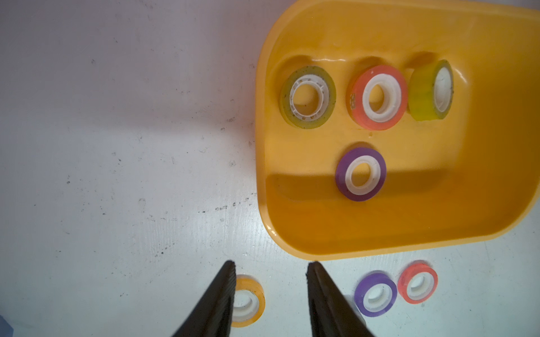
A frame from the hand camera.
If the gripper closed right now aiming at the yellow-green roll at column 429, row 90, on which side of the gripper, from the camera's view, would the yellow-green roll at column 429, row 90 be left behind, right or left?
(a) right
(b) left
a
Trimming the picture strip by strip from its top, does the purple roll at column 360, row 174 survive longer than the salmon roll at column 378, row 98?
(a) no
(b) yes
b
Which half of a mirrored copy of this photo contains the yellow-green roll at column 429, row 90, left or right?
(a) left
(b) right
a
